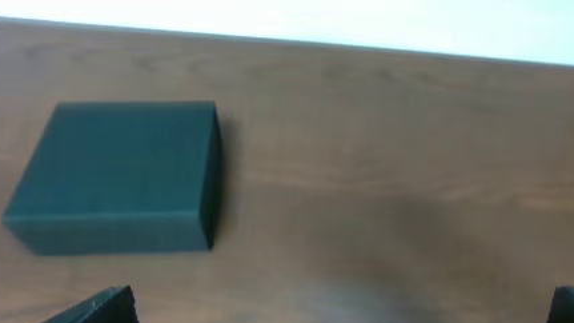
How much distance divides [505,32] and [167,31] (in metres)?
0.629

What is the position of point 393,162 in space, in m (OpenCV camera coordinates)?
(0.159, 0.001, 0.626)

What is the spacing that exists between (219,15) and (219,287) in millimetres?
512

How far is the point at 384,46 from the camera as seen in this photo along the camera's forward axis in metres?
0.806

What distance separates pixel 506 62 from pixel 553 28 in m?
0.096

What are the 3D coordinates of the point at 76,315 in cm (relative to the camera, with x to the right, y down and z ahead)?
(-3.8, 2.8, 8.4)

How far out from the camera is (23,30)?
0.857 m

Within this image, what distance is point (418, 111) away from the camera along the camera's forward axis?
69.4 cm

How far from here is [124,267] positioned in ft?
1.734

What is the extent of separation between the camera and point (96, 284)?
51.7 cm

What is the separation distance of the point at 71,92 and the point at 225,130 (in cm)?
26.8

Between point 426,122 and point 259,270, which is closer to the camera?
point 259,270

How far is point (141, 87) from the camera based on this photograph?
74.3cm

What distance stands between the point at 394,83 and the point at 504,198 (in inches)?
10.89

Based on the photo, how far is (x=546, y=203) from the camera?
566 mm

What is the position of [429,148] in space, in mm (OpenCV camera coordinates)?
(219, -19, 640)

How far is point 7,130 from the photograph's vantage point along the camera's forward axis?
2.239 feet

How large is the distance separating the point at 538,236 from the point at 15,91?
81.7cm

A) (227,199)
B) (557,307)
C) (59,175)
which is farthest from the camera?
(227,199)

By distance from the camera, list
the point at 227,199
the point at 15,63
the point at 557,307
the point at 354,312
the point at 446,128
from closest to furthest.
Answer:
the point at 557,307 → the point at 354,312 → the point at 227,199 → the point at 446,128 → the point at 15,63

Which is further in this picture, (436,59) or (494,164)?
(436,59)

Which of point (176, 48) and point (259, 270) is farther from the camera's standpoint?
point (176, 48)

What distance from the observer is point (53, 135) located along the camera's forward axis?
55.4cm
